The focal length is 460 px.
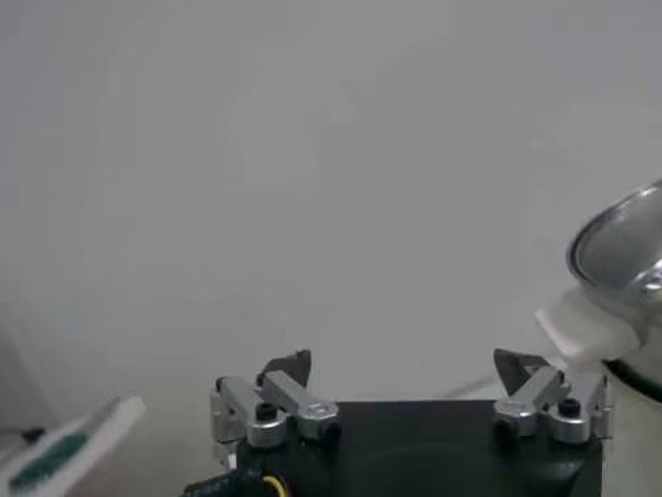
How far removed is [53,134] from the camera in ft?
2.17

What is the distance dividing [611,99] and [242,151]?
478mm

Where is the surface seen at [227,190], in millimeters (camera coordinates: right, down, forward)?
(-138, -79, 638)

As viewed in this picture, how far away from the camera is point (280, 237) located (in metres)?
0.64

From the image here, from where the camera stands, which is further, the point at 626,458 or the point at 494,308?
the point at 494,308

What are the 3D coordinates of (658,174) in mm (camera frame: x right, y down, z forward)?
(421, -95, 542)

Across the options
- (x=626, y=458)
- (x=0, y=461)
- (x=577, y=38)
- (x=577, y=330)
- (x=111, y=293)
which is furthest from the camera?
(x=111, y=293)

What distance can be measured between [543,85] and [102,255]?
2.105 ft

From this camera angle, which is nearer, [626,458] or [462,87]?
[626,458]

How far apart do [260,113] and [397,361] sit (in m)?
0.39

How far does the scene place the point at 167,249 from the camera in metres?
0.67

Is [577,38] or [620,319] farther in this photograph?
[577,38]

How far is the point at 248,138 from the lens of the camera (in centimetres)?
62.0

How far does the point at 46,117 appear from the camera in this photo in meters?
0.66

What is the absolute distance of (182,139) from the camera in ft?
2.08

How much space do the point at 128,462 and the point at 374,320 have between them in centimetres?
45.4

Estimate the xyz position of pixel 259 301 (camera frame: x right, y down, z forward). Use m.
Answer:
(-0.099, 0.075, 0.661)

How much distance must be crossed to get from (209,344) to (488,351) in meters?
0.40

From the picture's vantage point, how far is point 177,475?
0.73m

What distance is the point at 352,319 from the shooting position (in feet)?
2.11

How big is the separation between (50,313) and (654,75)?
889 mm

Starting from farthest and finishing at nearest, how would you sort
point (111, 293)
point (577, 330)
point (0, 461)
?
point (111, 293) → point (0, 461) → point (577, 330)

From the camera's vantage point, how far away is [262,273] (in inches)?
25.69
